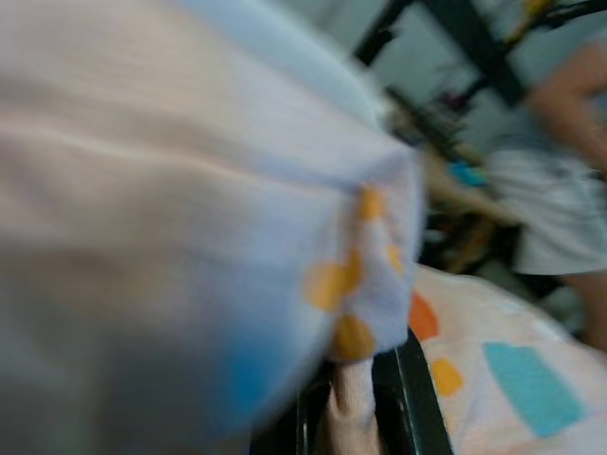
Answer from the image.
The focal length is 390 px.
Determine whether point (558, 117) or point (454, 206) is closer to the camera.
Point (454, 206) is the nearer one.
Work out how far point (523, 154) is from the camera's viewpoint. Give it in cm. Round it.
The depth is 94 centimetres.
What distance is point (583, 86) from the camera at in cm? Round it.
Roughly 86 centimetres.
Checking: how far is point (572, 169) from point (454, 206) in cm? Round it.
38 centimetres or so.
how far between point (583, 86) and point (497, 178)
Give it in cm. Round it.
approx 26 centimetres
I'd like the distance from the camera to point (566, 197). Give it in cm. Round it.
The camera is 90 centimetres from point (566, 197).
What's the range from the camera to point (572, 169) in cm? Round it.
Point (572, 169) sits about 90 centimetres away.
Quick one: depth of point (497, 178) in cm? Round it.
Maybe 96 centimetres.
